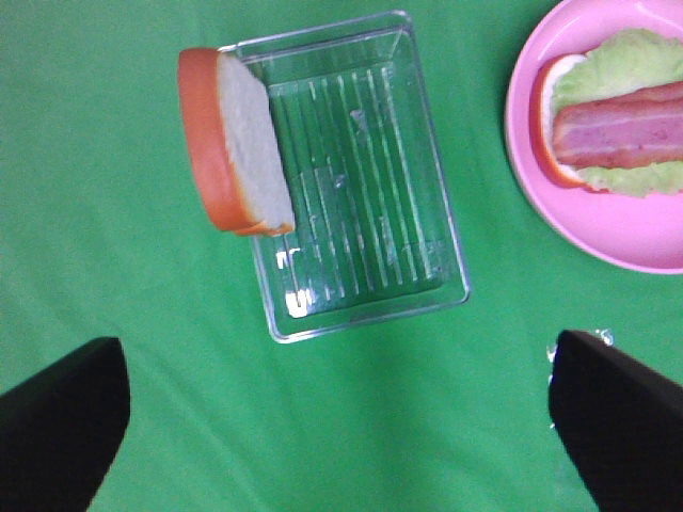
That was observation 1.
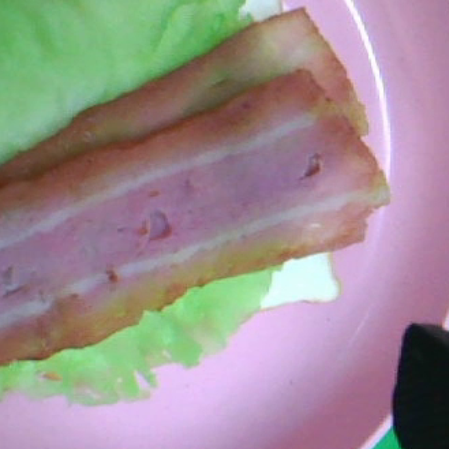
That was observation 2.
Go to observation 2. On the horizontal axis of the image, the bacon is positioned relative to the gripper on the left.
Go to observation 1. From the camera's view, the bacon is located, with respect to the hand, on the right.
